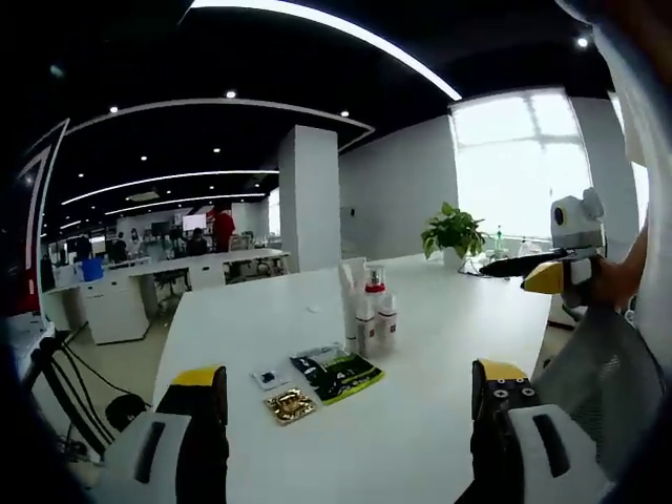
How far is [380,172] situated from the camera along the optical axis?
10.716 ft

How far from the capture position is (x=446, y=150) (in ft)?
7.752

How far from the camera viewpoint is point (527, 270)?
0.215m

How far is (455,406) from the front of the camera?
0.789ft

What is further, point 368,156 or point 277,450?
point 368,156

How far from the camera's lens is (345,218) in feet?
13.098

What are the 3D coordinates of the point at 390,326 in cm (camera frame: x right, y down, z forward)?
(8.2, 11.3, 40.2)

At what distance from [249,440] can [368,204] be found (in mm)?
3611

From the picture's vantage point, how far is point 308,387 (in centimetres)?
31.5

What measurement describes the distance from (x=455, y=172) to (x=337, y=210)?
172.0 cm

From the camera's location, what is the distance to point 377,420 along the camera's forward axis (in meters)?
0.240

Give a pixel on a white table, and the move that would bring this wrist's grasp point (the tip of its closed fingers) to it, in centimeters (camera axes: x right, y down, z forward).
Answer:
(441,420), offset (12.8, 15.3, 9.7)

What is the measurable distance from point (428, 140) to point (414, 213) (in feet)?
3.540

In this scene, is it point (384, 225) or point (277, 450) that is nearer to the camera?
point (277, 450)

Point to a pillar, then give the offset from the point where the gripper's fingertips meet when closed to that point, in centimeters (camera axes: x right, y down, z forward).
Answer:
(308,194), offset (-51.2, -100.6, 272.0)

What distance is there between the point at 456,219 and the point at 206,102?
280.3 cm

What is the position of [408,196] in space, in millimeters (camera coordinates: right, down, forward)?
(877, -970, 2929)

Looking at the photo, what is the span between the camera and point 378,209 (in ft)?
11.150

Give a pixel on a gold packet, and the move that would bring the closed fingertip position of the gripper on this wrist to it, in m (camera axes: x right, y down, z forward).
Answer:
(291, 404), offset (-0.078, 0.152, 0.148)

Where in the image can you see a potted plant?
(449,231)

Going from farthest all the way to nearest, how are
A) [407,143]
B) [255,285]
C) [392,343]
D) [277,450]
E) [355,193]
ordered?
[355,193] > [407,143] > [255,285] > [392,343] > [277,450]

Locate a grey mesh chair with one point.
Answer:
(599, 378)

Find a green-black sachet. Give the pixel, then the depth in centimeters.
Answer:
[336,373], 34.7 centimeters
